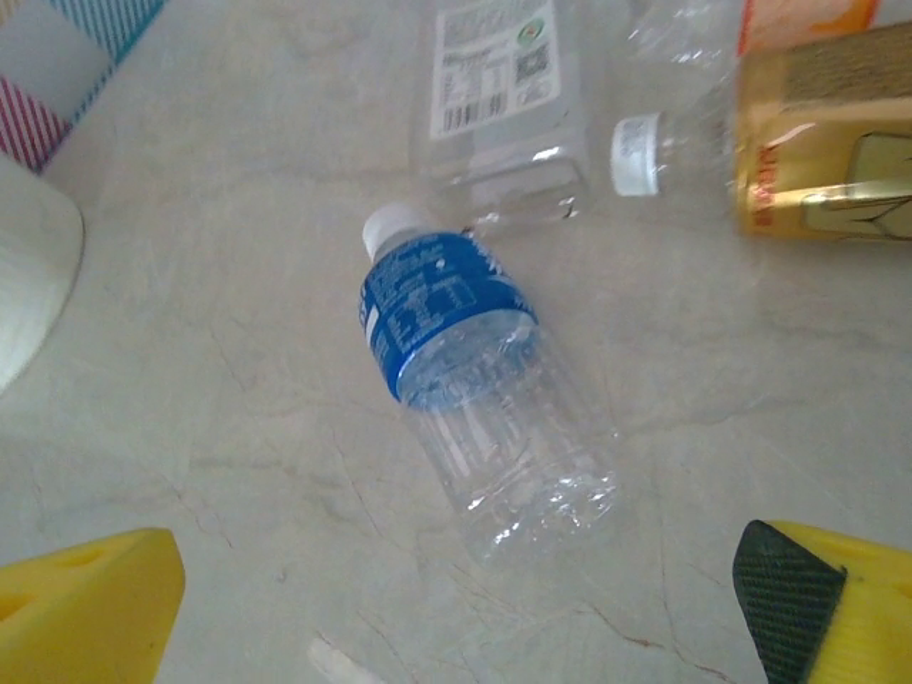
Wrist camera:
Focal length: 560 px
distance from camera to the blue-labelled bottle at column 463, row 378: 220 mm.
